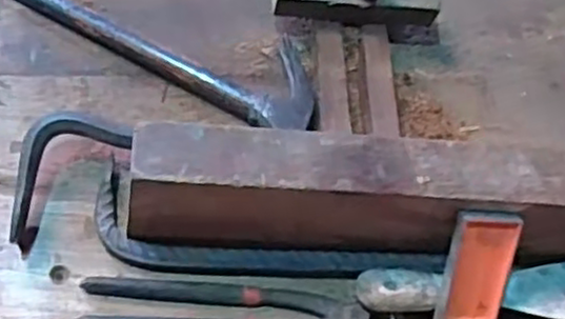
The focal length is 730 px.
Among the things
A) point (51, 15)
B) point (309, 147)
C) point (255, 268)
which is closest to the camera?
point (309, 147)

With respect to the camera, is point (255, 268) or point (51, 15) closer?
point (255, 268)

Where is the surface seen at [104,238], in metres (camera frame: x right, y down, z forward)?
(-0.131, 0.058, 0.531)

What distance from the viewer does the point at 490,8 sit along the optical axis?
72.5 centimetres

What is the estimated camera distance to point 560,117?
26.95 inches

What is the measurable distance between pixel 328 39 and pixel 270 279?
209 mm

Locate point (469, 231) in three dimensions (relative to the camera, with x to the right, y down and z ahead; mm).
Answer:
(122, 47, 512)

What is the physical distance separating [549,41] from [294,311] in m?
0.365

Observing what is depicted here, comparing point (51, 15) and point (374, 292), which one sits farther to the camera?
point (51, 15)

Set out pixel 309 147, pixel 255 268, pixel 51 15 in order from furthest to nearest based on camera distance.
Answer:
pixel 51 15
pixel 255 268
pixel 309 147

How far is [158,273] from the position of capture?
0.539 meters

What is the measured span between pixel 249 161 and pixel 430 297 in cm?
16.9

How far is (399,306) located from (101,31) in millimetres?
319

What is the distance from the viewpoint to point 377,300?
536mm

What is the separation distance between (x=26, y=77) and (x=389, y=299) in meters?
0.333

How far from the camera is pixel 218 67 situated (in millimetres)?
630

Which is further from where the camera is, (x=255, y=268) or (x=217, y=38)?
(x=217, y=38)

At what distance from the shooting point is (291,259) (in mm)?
545

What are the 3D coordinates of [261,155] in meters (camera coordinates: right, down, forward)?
(-0.014, -0.003, 0.477)

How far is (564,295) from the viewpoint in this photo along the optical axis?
1.867 ft

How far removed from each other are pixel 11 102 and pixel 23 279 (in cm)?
14.6

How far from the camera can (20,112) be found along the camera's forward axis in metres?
0.568

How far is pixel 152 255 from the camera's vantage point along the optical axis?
0.526 meters
